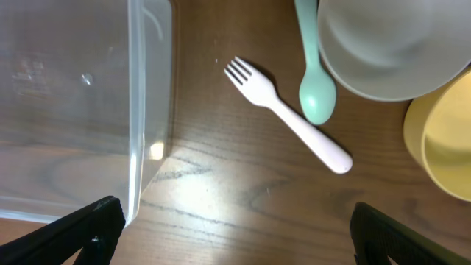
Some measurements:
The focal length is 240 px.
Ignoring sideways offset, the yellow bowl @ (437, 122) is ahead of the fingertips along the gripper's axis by 5.4 inches.
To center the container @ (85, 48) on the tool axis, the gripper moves 5.8 inches left and 1.9 inches up.
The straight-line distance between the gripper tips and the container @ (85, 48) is 9.2 inches.
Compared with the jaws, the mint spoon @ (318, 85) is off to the right.
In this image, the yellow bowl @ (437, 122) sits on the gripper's right.
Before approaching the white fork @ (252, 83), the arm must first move 0.7 inches right and 0.8 inches up.
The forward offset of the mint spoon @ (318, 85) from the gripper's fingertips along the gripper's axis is 5.7 inches.
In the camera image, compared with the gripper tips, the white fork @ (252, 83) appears higher.
